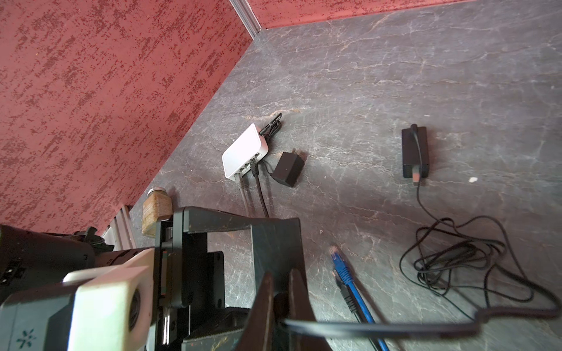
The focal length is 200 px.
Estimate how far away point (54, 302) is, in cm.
8.1
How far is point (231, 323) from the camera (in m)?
0.169
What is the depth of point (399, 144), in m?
0.278
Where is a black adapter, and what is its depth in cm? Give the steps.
Location: (289, 166)
Edges: (281, 183), (295, 154)
Apparent span = √((295 − 281)² + (183 − 154)²) = 32 px
Actual span ≈ 5.3 cm
Depth = focal length × actual span ÷ apparent span = 200 × 5.3 ÷ 32 = 33.1 cm
